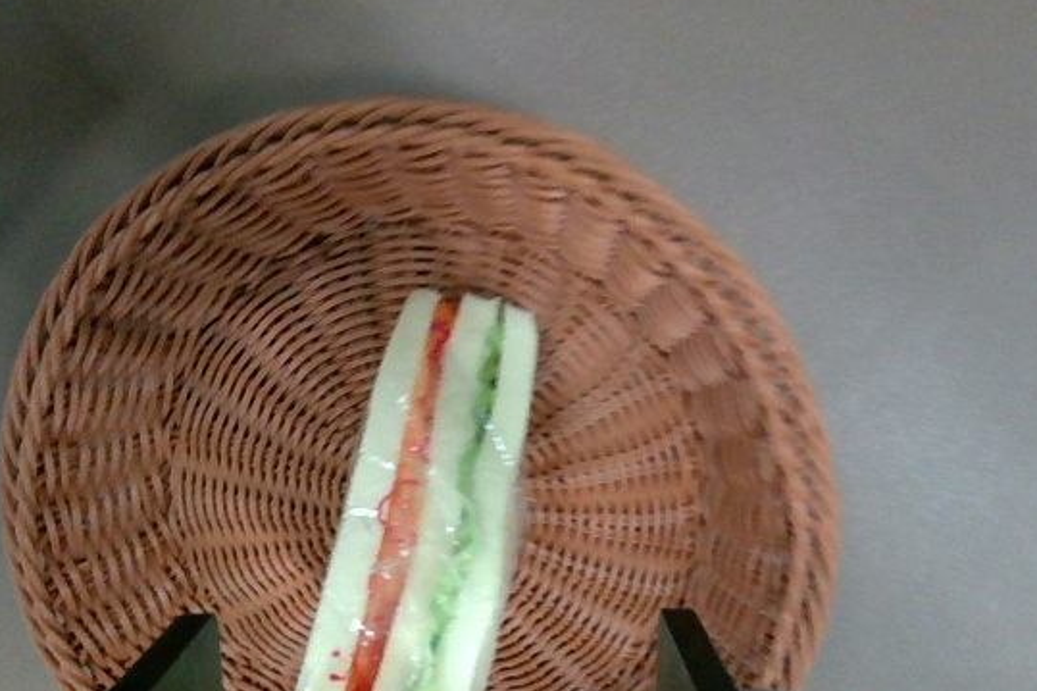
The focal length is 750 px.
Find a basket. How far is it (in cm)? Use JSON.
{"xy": [201, 351], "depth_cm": 29.6}
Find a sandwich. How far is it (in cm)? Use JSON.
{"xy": [397, 659], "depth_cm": 20.1}
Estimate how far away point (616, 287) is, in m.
0.271
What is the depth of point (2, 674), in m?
0.343
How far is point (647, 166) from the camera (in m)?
0.282
